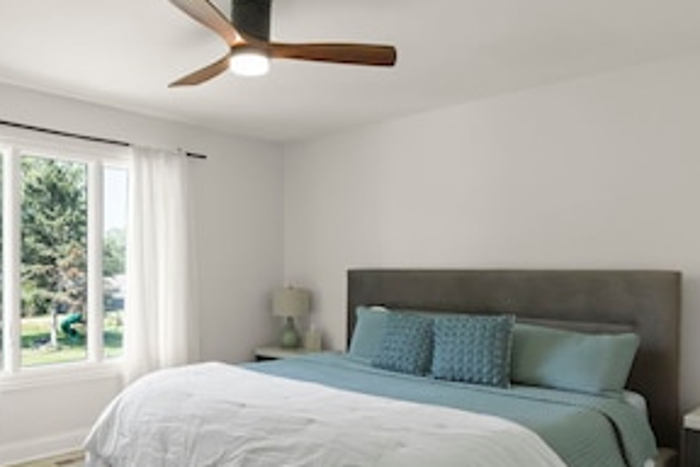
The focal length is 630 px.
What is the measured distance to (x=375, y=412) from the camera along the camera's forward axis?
8.78 feet

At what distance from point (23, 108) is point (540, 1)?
2946 mm

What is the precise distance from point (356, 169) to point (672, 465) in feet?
9.31

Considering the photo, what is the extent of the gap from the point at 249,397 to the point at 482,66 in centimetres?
233

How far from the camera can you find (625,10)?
129 inches

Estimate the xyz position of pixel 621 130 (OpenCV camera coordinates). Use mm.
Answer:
(1480, -573, 4143)

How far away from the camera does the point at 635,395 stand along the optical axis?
373 cm

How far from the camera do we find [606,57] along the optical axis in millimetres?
3919

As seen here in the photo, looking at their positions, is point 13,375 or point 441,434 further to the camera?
point 13,375

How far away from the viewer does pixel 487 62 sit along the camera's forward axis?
3864 millimetres

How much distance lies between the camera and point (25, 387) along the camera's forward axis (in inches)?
146

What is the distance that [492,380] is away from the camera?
3611mm

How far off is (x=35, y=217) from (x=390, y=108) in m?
2.60

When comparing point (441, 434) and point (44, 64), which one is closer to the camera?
point (441, 434)

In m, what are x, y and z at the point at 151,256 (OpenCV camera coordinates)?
(-1.48, 0.17, 4.47)

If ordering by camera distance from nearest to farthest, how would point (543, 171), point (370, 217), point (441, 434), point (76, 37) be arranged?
point (441, 434) → point (76, 37) → point (543, 171) → point (370, 217)

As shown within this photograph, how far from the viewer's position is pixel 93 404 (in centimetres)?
412

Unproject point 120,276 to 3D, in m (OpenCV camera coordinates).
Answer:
(-1.70, 0.31, 4.40)

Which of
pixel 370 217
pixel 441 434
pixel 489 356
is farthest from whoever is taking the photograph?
pixel 370 217

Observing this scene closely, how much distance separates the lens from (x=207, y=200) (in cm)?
500

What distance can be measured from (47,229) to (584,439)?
3.30 metres

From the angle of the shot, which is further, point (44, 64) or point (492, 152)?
point (492, 152)

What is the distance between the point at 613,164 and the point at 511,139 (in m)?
0.63
